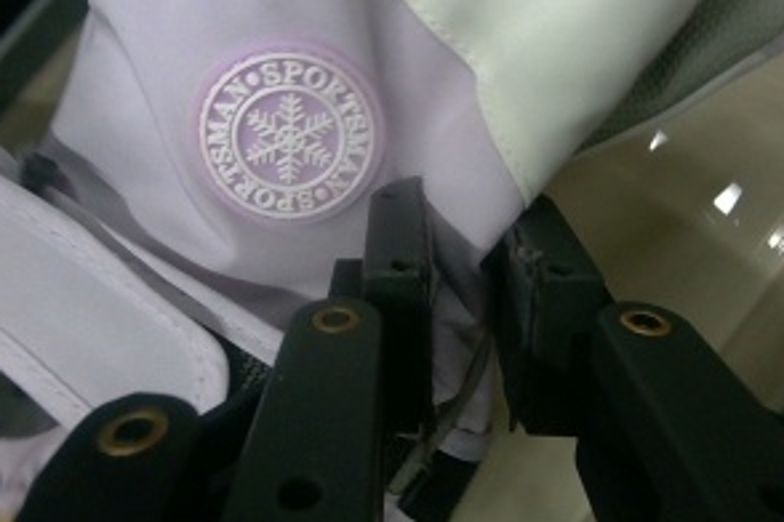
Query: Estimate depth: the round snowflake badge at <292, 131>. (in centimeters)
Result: 8.1 cm, roughly.
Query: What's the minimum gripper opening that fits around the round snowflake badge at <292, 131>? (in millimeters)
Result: About 25 mm.
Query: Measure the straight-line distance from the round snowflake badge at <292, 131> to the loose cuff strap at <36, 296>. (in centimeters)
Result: ~5.3 cm
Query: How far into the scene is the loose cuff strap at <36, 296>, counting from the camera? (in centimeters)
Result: Approximately 9.4 cm.
